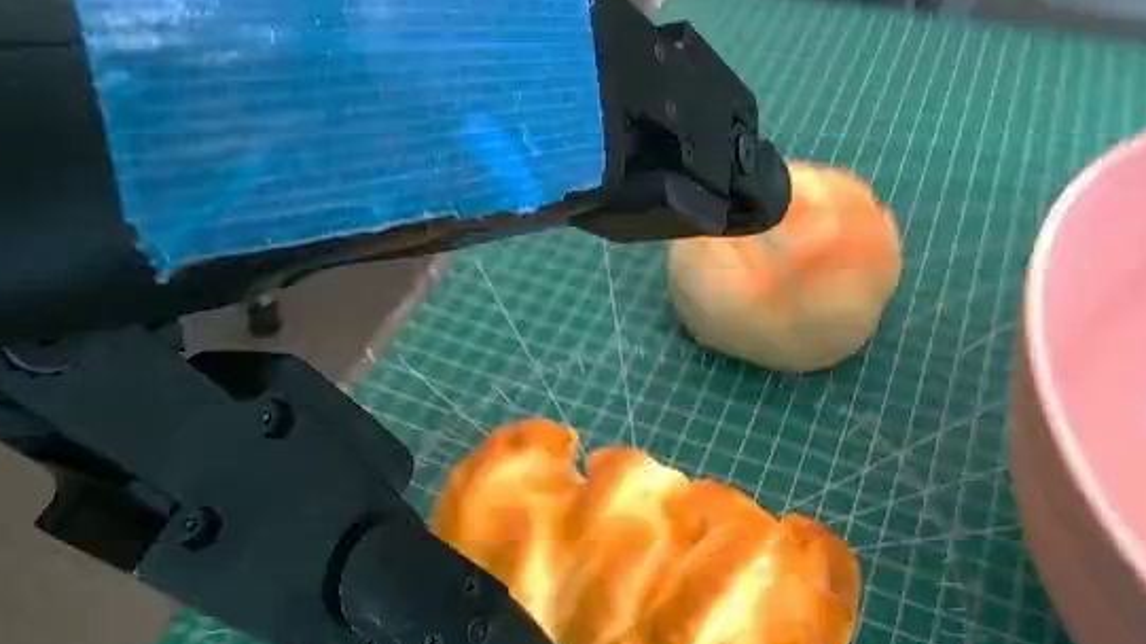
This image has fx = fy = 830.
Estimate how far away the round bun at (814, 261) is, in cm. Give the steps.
True size ≈ 7.9 cm
Edges: (697, 342), (890, 211)
Apparent size = √((890 − 697)² + (342 − 211)²) = 233 px
Distance = focal length × true size ÷ apparent size = 830 × 7.9 ÷ 233 = 28.1 cm
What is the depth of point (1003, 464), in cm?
26.0
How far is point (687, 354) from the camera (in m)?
0.296
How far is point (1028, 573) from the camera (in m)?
0.237
